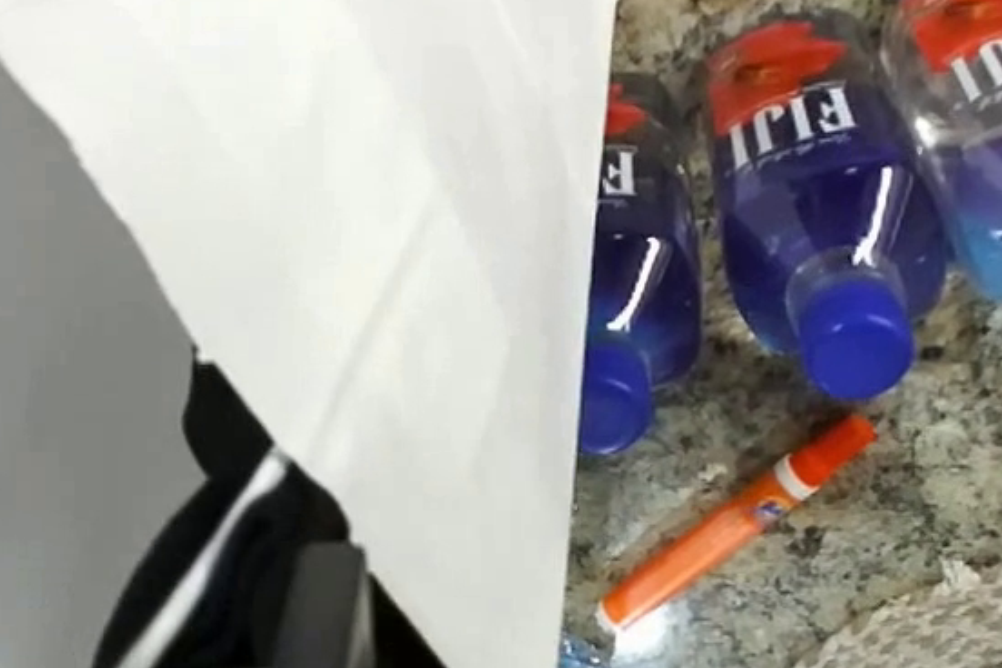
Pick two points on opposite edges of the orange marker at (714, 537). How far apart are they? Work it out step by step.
True size ~ 12.8 cm
Edges: (600, 624), (868, 423)
Size in the image = sqrt((868 - 600)**2 + (624 - 423)**2) = 335 px
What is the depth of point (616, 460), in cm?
48.0
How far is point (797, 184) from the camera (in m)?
0.39
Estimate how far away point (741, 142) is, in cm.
42.1
